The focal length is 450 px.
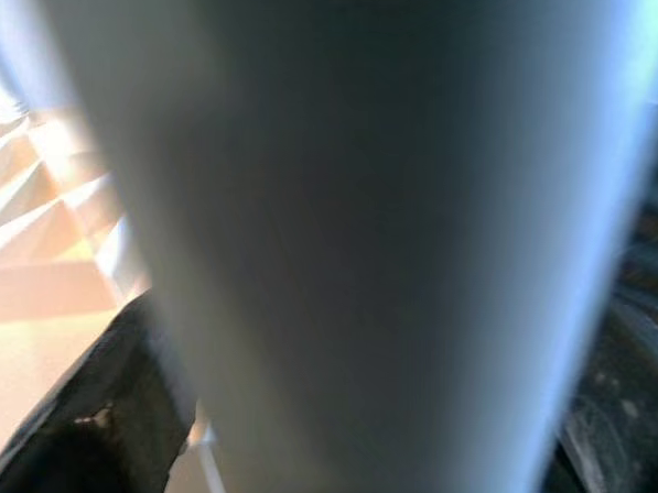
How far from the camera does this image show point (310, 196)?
4.6 centimetres

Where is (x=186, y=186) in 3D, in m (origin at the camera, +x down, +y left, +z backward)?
(-0.007, 0.017, -0.054)

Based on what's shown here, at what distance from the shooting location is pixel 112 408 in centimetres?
5.8

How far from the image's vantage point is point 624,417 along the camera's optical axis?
0.06 meters

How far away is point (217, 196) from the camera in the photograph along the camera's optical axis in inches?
2.03

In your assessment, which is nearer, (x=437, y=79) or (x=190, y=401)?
(x=437, y=79)

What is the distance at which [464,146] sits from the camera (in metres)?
0.04

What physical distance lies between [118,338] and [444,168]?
0.06 meters

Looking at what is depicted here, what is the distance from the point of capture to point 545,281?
0.171ft

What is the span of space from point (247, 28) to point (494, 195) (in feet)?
0.09

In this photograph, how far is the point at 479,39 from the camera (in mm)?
38

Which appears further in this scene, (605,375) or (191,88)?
(605,375)

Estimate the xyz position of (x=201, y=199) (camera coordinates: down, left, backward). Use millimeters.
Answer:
(-6, 16, -54)

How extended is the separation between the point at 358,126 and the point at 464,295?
0.93 inches

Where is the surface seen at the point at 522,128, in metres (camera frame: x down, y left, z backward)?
(-0.011, -0.018, -0.042)

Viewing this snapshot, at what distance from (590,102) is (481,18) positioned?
0.01 m

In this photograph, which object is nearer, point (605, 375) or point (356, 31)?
point (356, 31)

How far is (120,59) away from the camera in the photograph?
0.04 m

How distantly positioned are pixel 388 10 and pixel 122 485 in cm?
6.7

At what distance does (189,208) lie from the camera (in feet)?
0.18
